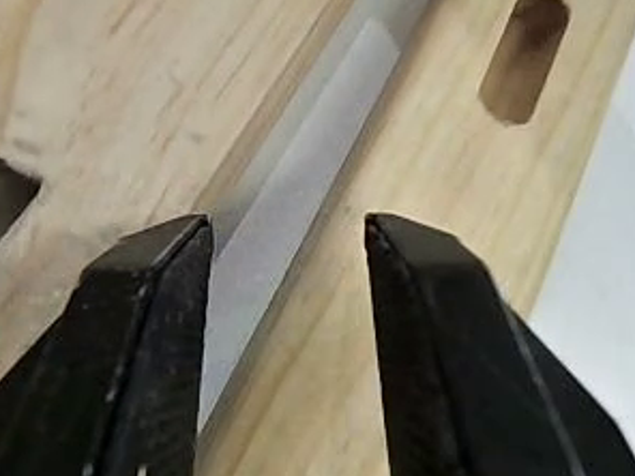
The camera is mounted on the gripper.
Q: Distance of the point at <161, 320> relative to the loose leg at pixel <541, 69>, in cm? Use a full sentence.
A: Going straight from the loose leg at pixel <541, 69> to the point at <161, 320> covers 9.2 centimetres.
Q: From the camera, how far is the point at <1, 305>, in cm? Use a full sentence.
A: The depth of the point at <1, 305> is 9.7 centimetres.
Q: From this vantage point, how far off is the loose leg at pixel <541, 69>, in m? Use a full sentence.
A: The estimated depth of the loose leg at pixel <541, 69> from the camera is 0.128 metres.
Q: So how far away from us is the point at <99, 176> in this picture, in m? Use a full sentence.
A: The estimated depth of the point at <99, 176> from the camera is 0.105 metres.
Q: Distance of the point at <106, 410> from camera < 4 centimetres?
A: No
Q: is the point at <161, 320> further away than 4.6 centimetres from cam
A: Yes
